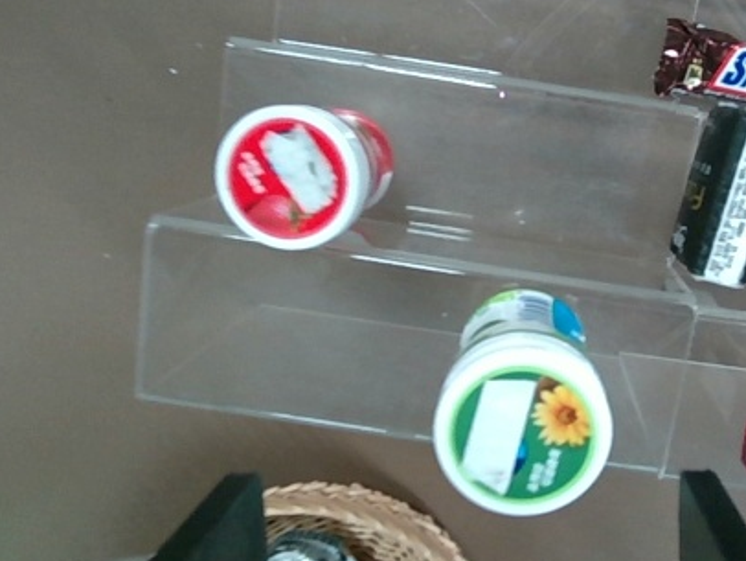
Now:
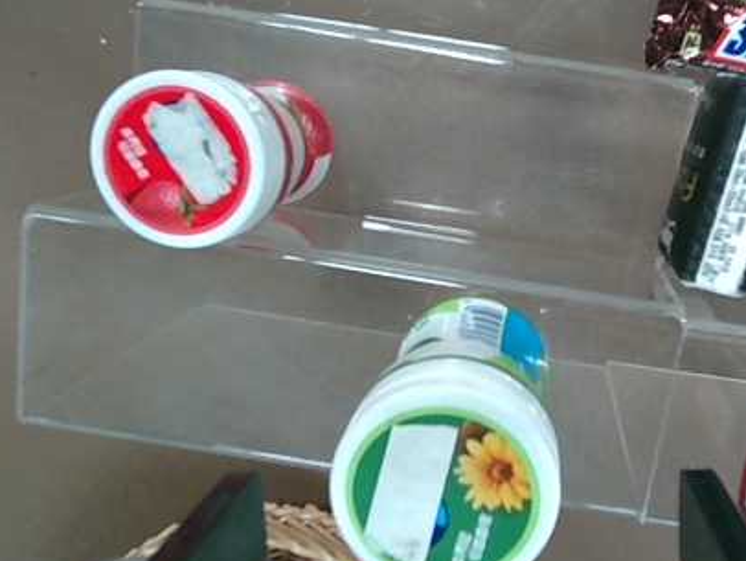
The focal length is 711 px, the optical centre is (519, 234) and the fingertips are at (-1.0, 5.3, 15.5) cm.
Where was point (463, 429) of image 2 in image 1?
[539, 383]
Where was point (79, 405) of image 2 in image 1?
[189, 384]
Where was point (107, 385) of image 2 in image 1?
[212, 366]
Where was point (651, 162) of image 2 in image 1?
[662, 177]
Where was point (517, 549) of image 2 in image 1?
[577, 477]
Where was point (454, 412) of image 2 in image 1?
[532, 370]
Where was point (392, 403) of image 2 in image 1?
[482, 364]
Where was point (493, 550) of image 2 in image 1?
[560, 477]
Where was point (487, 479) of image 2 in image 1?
[557, 421]
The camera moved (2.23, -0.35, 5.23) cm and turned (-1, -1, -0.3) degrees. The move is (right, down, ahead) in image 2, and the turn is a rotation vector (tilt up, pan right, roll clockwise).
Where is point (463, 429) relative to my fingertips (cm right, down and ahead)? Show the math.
Same point in image 1: (539, 383)
Lens distortion: small
Without the rotation = (539, 383) rotated by (1, 1, 0.3) degrees = (551, 370)
Disparity in x = 551 - 463 = 88 px
Pixels from centre = 551 - 519 = 32 px
Depth = (focal length × move right - pixels from centre × move ahead) / disparity = (711 × 2.23 - 32 × 5.23) / 88 = (1585.53 - 167.36) / 88 = 1418.17 / 88 = 16.1 cm
Right of the camera = (x - centre x) × depth / focal length = (463 - 519) × 16.1 / 711 = -1.3 cm
Down from the camera = (y - centre y) × depth / focal length = (429 - 234) × 16.1 / 711 = 4.4 cm
From the fingertips = (right, down, depth) - fingertips = (-1.3, 4.4, 16.1) - (-1.0, 5.3, 15.5) = (-0.3, -0.9, 0.6) cm
Between the fingers? maybe
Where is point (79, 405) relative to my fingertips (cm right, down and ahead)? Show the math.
Same point in image 1: (189, 384)
Lens distortion: small
Without the rotation = (189, 384) rotated by (1, 1, 0.3) degrees = (204, 368)
Disparity in x = 204 - 79 = 125 px
Pixels from centre = 204 - 519 = -315 px
Depth = (focal length × move right - pixels from centre × move ahead) / disparity = (711 × 2.23 - (-315) × 5.23) / 125 = (1585.53 - (-1647.45)) / 125 = 3232.98 / 125 = 25.9 cm
Right of the camera ≈ -16.2 cm
Down from the camera ≈ 6.3 cm
From the fingertips = (right, down, depth) - fingertips = (-16.2, 6.3, 25.9) - (-1.0, 5.3, 15.5) = (-15.2, 1.0, 10.4) cm
Between the fingers? no
